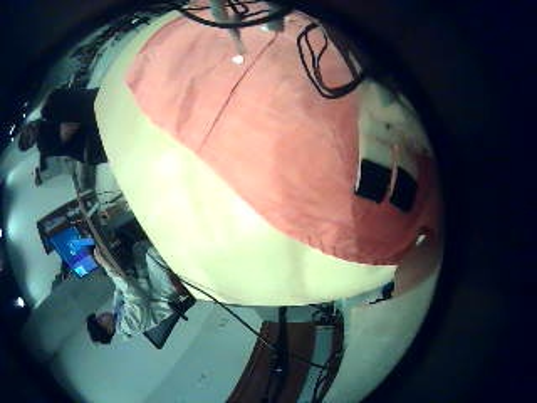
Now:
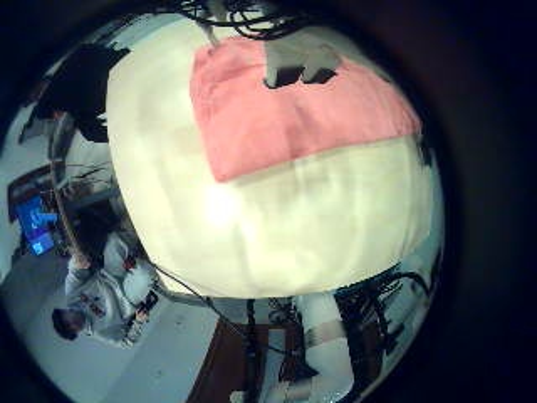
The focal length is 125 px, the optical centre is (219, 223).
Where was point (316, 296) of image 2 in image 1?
[357, 299]
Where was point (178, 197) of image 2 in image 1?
[175, 206]
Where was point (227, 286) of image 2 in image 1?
[251, 294]
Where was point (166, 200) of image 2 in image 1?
[167, 212]
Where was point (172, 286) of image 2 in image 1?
[199, 296]
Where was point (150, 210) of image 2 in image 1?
[158, 225]
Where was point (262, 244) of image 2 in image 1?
[279, 244]
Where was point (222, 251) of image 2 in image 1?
[234, 257]
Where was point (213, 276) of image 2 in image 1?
[234, 284]
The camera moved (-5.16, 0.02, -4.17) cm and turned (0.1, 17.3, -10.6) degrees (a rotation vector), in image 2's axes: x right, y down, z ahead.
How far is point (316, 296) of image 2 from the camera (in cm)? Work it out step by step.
In image 1: (357, 299)
Lens distortion: too large to triangulate
Estimated depth ≈ 22.4 cm
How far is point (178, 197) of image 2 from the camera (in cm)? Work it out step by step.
In image 1: (175, 206)
Lens distortion: small
With the camera's turn undone = (175, 206) rotated by (-0.1, -17.3, 10.6) degrees = (131, 190)
Shift in x = 131 − 178 = -47 px
Pixels from centre = 131 − 219 = -88 px
Depth = (focal length × move right − pixels from centre × move ahead) / shift = (125 × (-5.16) − (-88) × (-4.17)) / (-47) = (-645 − 366.96) / (-47) = -1011.96 / (-47) = 21.5 cm
